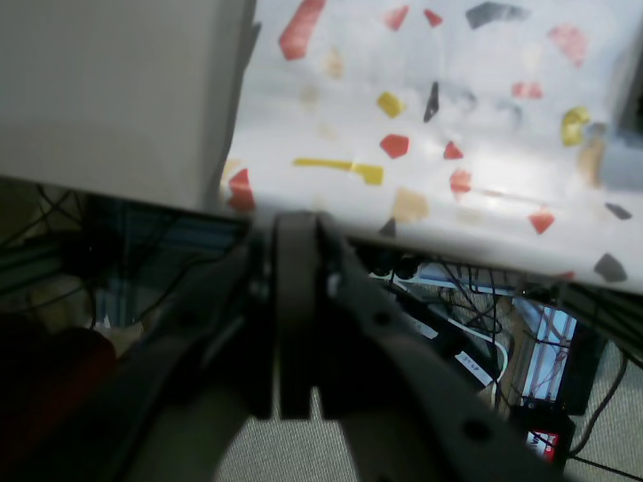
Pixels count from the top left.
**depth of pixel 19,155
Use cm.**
I'd say 17.6 cm.

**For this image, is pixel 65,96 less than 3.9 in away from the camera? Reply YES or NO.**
NO

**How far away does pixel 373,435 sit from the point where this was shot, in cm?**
I'd estimate 8.3 cm.

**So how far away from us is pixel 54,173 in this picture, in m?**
The depth is 0.176 m.

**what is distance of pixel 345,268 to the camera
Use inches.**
Somewhere near 4.0 in.

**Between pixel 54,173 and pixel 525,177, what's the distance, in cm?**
Best guess: 16.7 cm.

